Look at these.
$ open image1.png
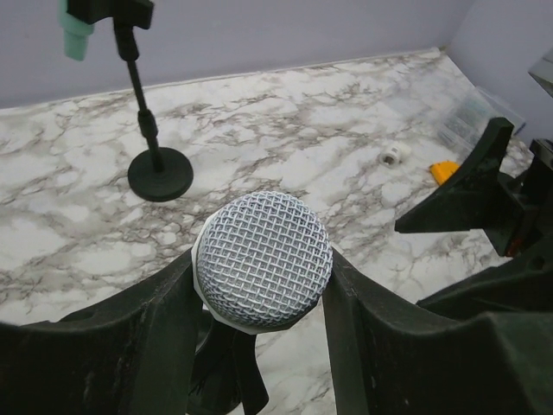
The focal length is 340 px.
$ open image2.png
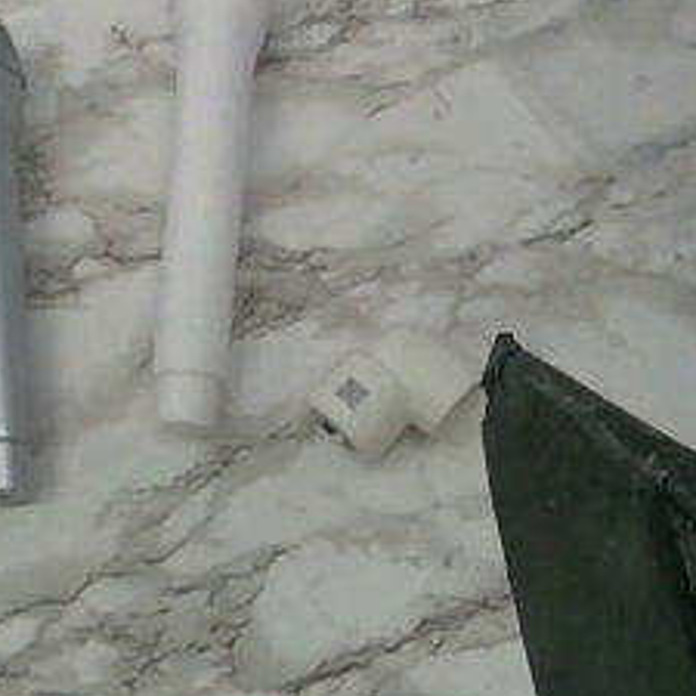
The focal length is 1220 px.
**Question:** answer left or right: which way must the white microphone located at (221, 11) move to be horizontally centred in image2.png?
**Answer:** Right.

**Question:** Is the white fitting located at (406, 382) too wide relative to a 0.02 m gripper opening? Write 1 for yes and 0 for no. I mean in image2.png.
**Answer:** 1

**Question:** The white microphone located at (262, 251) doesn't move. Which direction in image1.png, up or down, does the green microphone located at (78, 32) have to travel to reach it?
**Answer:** Down.

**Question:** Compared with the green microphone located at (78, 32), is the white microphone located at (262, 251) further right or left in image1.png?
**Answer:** Right.

